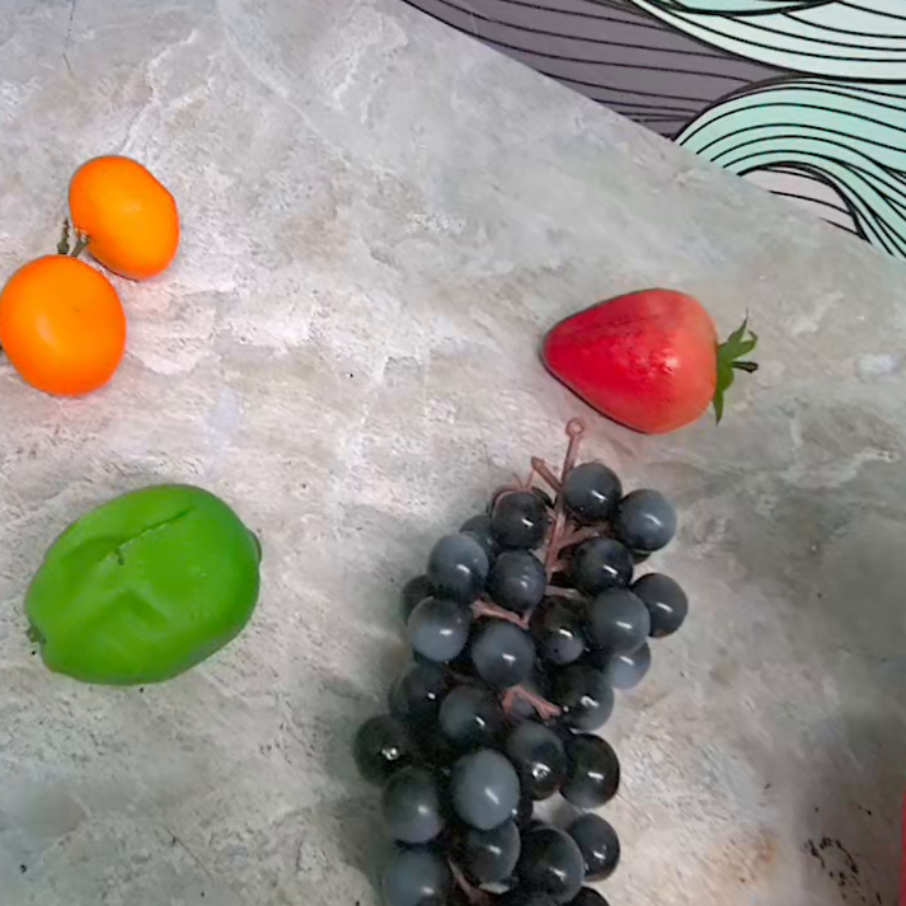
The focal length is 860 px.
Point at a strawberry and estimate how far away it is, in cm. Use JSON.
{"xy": [639, 356], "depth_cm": 35.9}
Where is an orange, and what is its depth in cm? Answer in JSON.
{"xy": [123, 207], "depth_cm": 31.3}
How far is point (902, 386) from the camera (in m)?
0.475
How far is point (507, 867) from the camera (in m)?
0.221
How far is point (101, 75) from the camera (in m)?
0.410
